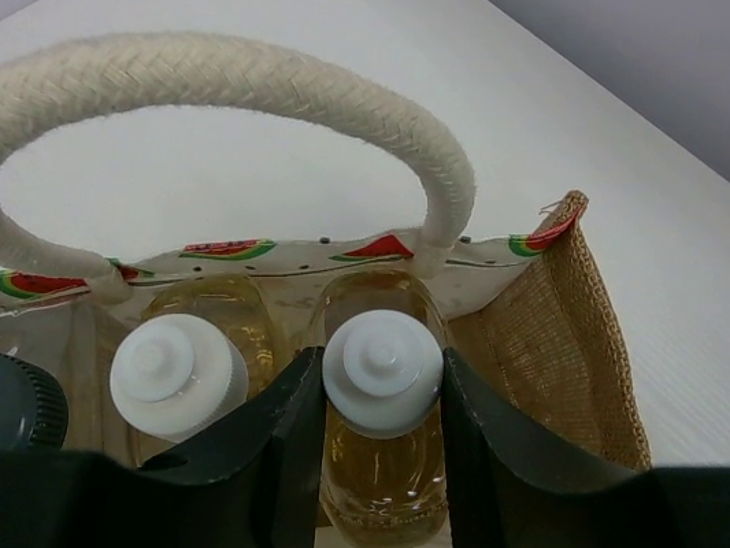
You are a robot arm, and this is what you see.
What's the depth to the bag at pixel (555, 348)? It's 21.0cm away.
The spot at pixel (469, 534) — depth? Approximately 9.1cm.
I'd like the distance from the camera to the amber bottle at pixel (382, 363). Maybe 12.1cm.
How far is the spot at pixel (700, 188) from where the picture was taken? 36.0cm from the camera.
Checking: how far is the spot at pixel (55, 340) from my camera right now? 15.3cm or so.
